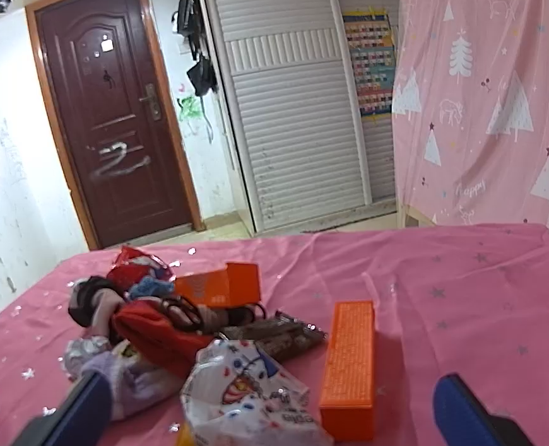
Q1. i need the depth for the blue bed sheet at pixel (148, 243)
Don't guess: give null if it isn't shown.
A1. null

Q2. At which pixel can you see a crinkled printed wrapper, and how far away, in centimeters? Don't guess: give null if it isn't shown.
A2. (265, 421), 13 cm

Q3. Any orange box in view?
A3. Yep

